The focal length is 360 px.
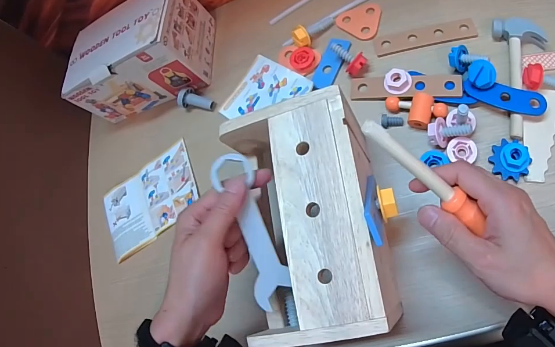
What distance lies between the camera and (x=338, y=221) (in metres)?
0.269

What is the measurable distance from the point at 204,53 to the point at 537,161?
474 mm

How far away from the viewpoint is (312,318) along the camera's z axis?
0.259 metres

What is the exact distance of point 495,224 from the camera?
0.681 feet

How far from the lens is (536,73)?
305 millimetres

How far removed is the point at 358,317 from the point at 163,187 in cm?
36.8

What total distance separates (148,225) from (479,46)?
518 mm

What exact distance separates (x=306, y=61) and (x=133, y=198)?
0.328m

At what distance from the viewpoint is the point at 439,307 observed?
1.060ft

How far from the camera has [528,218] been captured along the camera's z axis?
0.198m

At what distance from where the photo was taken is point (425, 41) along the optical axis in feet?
1.324

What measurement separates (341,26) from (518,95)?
249mm

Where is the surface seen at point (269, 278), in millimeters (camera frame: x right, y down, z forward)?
(-9, 89, 298)

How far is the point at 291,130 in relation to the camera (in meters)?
0.306

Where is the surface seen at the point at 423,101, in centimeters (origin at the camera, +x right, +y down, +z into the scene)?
(15.8, -8.4, 36.9)

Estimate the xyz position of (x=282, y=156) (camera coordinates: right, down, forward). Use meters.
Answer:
(0.004, -0.014, 0.305)

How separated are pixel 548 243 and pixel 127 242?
1.768 ft

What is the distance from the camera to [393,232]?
364mm
